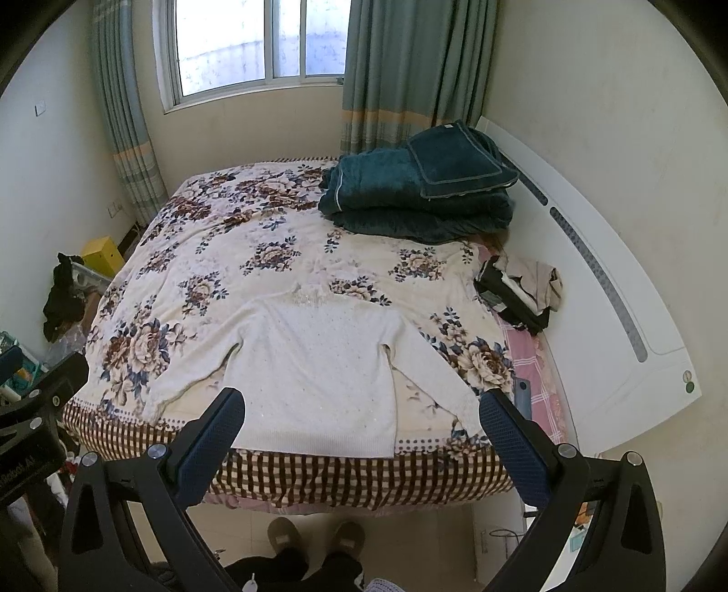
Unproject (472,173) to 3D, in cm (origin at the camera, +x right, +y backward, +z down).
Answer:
(42.9, -94.1, -52.1)

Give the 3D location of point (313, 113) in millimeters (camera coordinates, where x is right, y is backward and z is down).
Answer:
(-335, -1540, -1315)

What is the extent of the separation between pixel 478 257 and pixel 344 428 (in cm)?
89.5

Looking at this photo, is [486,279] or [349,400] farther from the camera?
[486,279]

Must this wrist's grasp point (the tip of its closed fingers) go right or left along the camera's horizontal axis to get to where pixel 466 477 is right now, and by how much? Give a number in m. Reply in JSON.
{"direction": "right", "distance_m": 0.278}

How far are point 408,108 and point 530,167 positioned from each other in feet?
3.066

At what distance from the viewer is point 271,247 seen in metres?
1.105

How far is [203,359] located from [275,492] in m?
0.463

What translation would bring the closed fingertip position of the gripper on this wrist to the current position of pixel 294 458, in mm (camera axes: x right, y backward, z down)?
(-173, -490, 344)

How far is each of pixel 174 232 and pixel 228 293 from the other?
611 millimetres

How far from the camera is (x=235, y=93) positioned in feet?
4.420

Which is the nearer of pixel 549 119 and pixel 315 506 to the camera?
pixel 315 506

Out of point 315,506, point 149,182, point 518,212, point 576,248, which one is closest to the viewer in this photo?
point 315,506

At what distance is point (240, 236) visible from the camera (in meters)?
1.134

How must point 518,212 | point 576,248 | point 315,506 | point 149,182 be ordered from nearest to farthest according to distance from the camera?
1. point 315,506
2. point 576,248
3. point 518,212
4. point 149,182

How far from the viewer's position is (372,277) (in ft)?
3.396

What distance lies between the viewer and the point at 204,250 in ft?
3.527

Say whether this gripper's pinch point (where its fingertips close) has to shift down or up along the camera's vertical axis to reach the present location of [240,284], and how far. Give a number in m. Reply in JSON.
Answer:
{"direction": "up", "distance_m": 0.123}

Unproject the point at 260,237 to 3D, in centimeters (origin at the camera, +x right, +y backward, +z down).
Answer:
(-44.8, -113.7, -30.8)

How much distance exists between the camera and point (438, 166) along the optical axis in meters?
1.023

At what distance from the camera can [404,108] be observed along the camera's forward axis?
1.474m

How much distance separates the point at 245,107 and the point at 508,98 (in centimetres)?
168.7

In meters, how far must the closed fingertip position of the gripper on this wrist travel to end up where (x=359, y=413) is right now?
0.627

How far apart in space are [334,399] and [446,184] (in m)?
0.853

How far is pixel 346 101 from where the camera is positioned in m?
1.413

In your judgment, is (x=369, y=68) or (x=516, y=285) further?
(x=369, y=68)

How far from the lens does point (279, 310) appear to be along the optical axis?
2.980 ft
